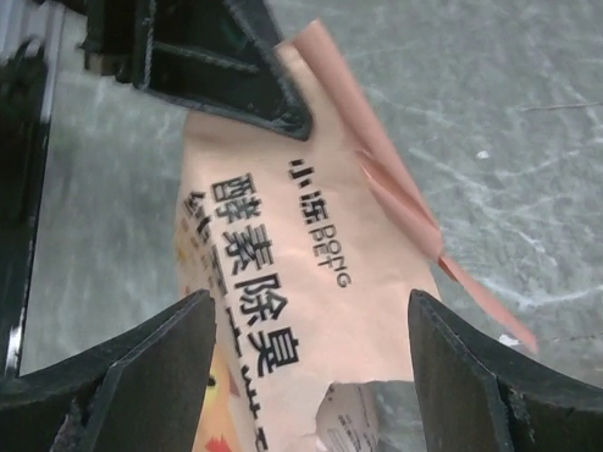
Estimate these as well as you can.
[request] Measure how far the spot at (161, 196) and the spot at (51, 415) are from each other. Measure in inches.
[reply] approx 16.6 inches
[request] Range to the spot at (436, 138), in inches?
[reply] Roughly 18.3 inches.
[request] Any idea how far the spot at (476, 384) is from the spot at (436, 138), in inches?
[reply] My estimate is 16.3 inches.
[request] What's the z-distance of the spot at (108, 259) from the camera, in inches?
[reply] The depth is 17.8 inches.
[request] Verify: the spot at (476, 384) has smaller depth from the camera than the spot at (161, 196). (yes/no)
[reply] yes
